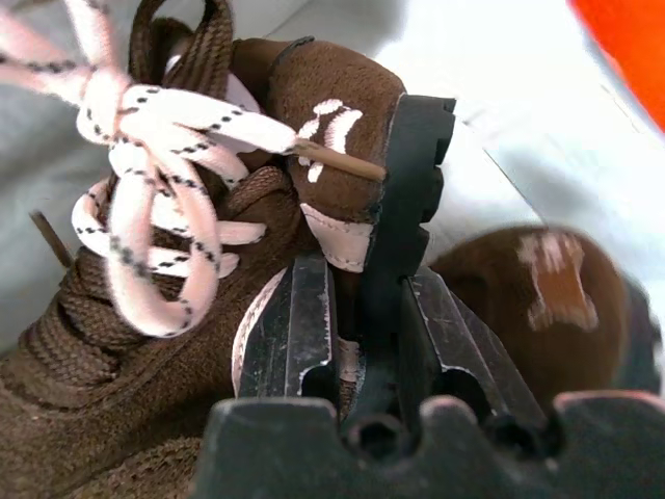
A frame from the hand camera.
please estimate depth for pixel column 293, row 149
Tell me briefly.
Somewhere near 0.090 m.
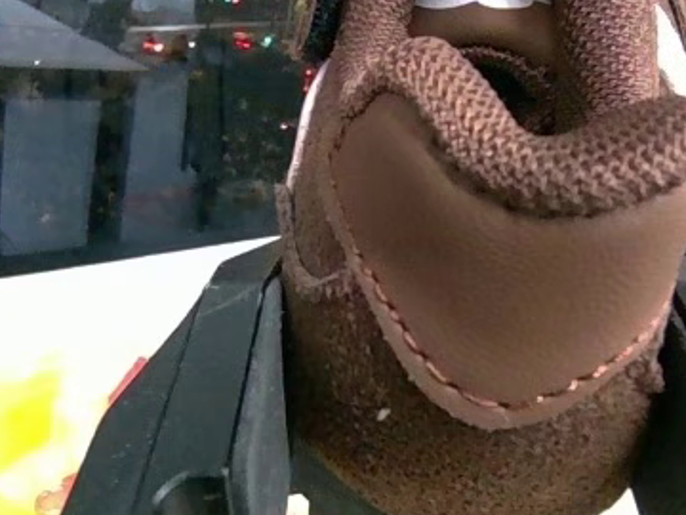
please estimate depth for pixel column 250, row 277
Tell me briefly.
Somewhere near 0.088 m.
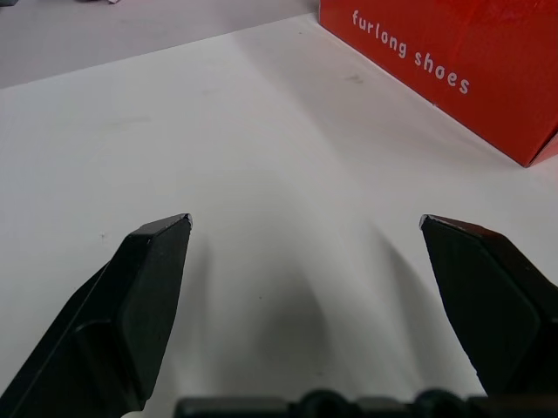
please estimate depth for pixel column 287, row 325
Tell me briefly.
Somewhere near 0.113 m.
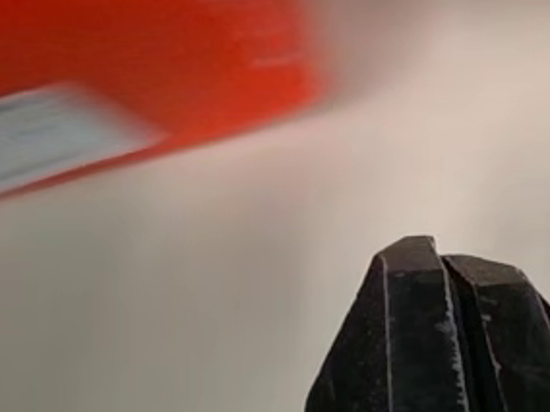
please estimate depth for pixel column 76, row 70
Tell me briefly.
Somewhere near 0.150 m.
